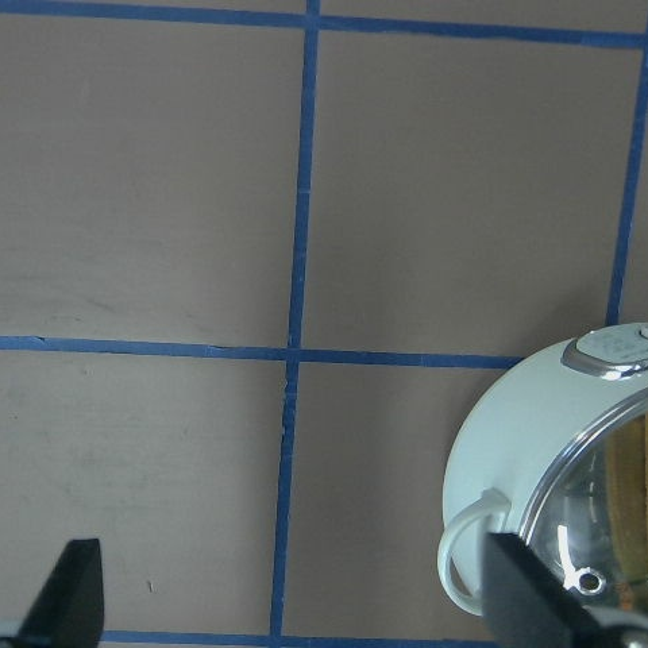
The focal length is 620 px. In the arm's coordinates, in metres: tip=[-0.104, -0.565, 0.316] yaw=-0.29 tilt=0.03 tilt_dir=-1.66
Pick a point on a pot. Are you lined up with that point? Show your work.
Pot: pixel (505, 446)
Where the gripper would land: (252, 345)
Offset right in the image ≈ 0.160 m
Offset up in the image ≈ -0.053 m
Image right, in the arm's axes = (cos(yaw), sin(yaw)) = (cos(-0.29), sin(-0.29)) = (0.958, -0.286)
Image up, in the arm's axes = (-sin(yaw), cos(yaw)) = (0.286, 0.958)
Move = offset right · image right + offset up · image up = 0.160 · (0.958, -0.286) + (-0.053) · (0.286, 0.958) = (0.138, -0.097) m
New position = tip + move = (-0.104, -0.565) + (0.138, -0.097) = (0.034, -0.662) m
Distance to move = √(0.138² + (-0.097)²) = 0.169 m
Lined up (within 0.02 m)? 0.169 ≥ 0.02, so no
